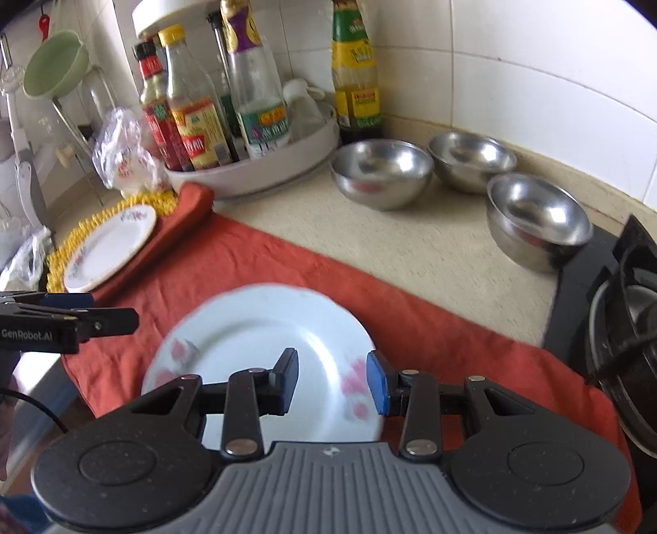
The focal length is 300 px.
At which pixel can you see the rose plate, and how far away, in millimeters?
(263,353), 226 millimeters

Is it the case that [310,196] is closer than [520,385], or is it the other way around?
[520,385]

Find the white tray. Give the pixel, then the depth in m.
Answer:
(263, 177), 0.376 m

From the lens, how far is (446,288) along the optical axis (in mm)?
259

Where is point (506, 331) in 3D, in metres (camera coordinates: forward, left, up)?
(0.221, -0.145, -0.039)

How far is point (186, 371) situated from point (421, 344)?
182 mm

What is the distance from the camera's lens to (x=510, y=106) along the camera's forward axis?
0.321 m

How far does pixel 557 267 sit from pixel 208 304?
315 millimetres

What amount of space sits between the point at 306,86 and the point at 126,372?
54.7 cm

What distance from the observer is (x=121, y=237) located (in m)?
0.366

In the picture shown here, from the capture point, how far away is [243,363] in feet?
0.725

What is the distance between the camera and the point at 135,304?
29.2 cm

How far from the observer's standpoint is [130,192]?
0.420 m

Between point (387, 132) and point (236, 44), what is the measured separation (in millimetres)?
304

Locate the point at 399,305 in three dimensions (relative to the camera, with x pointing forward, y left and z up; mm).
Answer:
(246, -57, -18)

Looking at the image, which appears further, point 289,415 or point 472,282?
point 472,282

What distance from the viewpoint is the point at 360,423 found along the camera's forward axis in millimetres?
178

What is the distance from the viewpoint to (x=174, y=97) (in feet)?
0.950

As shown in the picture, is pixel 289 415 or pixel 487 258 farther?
pixel 487 258
